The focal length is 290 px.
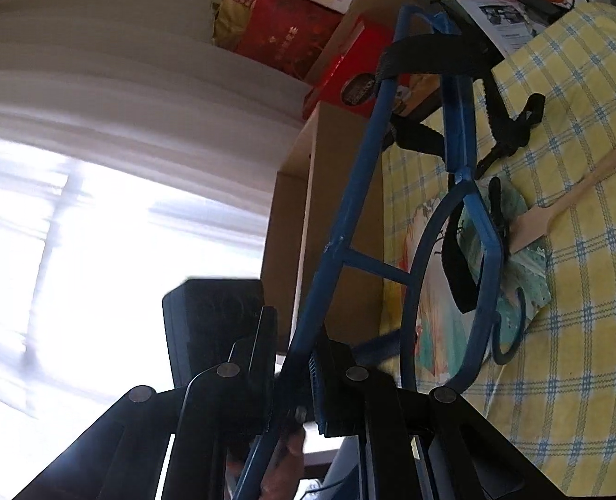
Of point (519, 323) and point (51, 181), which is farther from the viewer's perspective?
point (51, 181)

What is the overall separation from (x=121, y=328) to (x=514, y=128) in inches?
30.22

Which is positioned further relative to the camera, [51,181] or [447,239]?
[51,181]

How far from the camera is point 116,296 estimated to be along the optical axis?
54.4cm

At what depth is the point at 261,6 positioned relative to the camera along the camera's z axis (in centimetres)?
49.4

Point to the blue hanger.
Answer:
(493, 258)

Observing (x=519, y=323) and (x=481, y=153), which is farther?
(x=481, y=153)

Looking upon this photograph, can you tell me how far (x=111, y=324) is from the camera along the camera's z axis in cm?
53.5

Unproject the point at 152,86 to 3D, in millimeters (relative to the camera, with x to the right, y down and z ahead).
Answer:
(-352, -376, 509)

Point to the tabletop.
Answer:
[601,258]

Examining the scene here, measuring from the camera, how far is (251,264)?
65.8 cm

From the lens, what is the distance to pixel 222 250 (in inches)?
24.73

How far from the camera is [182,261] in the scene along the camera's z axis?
59.9 cm

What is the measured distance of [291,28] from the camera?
1.796ft

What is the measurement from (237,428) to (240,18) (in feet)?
2.63

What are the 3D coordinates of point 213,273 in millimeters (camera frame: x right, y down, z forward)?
(-213, 54, 622)

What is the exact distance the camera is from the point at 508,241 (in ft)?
0.65

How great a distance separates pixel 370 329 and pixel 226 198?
1.269ft

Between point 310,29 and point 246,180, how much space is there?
16.45 inches
